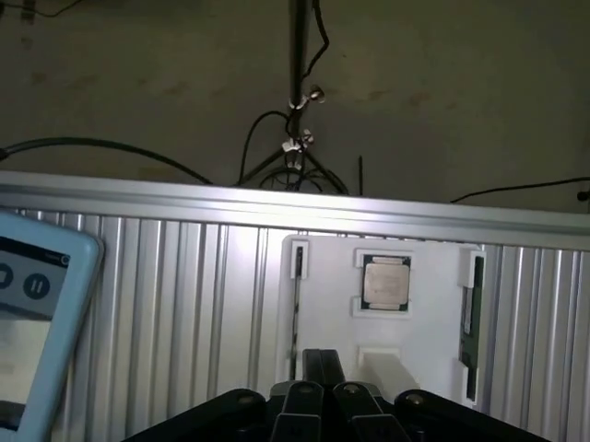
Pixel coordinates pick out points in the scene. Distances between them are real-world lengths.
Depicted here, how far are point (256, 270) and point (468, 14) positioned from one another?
1.349m

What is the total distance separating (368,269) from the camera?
1.126 feet

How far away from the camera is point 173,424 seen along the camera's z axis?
0.287ft

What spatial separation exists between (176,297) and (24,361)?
0.142 m

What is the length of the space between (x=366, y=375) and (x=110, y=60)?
4.337 feet

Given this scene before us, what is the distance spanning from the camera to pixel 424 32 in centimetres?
124.5

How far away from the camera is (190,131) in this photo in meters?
1.215

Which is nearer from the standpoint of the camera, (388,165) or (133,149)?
(133,149)

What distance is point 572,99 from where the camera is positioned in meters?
1.249

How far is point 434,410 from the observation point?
96 millimetres

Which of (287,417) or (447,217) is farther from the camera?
(447,217)

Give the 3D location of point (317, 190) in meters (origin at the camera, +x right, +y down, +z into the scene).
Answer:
(0.073, -0.109, 1.134)

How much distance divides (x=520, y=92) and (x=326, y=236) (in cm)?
125.6

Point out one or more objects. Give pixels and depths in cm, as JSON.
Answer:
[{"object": "metal rail", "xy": [276, 198], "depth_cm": 36.3}, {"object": "dark green ram", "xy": [468, 319], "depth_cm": 34.4}, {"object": "thin dark strip", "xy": [297, 309], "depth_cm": 35.4}, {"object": "light blue handheld screen", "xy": [38, 331], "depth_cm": 32.6}, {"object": "square processor chip", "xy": [385, 284], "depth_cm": 34.3}, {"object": "white holder", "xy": [323, 304], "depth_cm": 35.5}]

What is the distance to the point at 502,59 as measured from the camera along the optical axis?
1.250 m

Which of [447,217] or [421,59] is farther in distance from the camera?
[421,59]

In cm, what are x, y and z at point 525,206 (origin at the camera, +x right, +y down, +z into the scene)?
(78.7, -6.3, 122.6)

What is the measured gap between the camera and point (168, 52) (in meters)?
1.229
